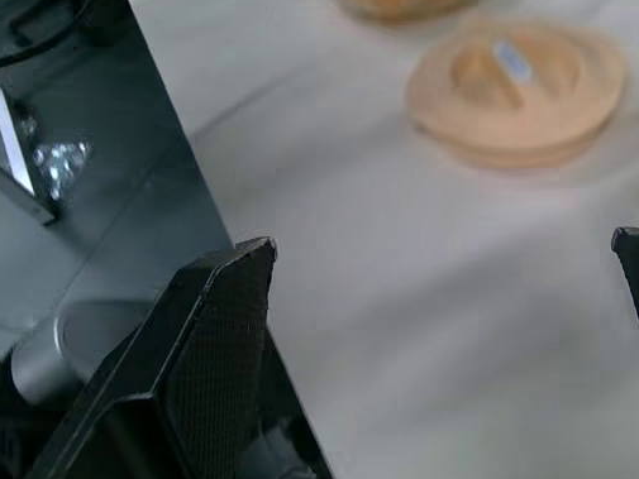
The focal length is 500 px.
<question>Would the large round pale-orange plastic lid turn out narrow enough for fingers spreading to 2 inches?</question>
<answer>No.</answer>
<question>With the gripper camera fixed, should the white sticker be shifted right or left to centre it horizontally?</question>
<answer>Left.</answer>
